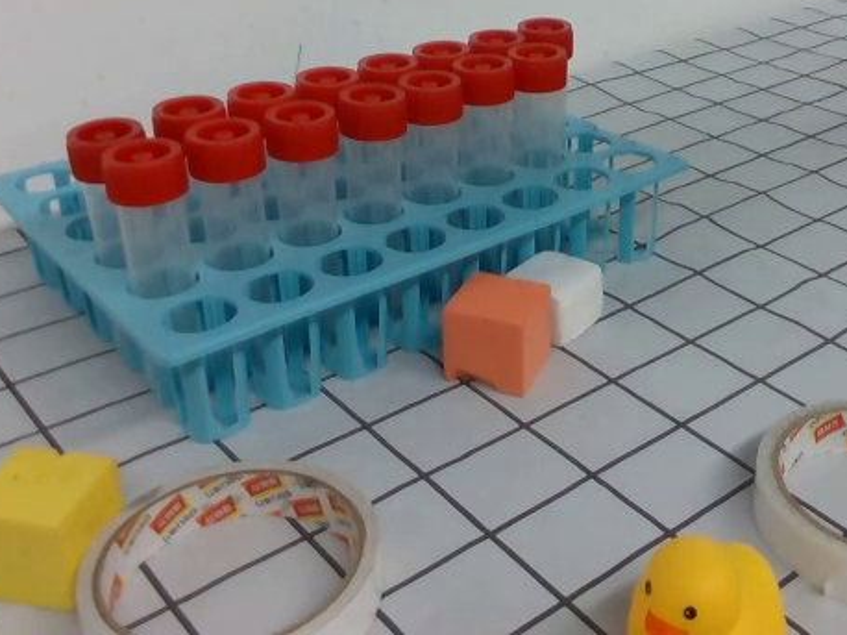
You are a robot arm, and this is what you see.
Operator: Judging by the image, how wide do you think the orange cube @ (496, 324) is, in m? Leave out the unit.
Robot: 0.049
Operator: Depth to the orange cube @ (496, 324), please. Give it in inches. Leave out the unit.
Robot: 18.4
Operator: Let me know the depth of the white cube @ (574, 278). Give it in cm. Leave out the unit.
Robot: 51.1
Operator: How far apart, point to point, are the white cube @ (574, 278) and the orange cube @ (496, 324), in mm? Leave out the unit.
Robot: 56
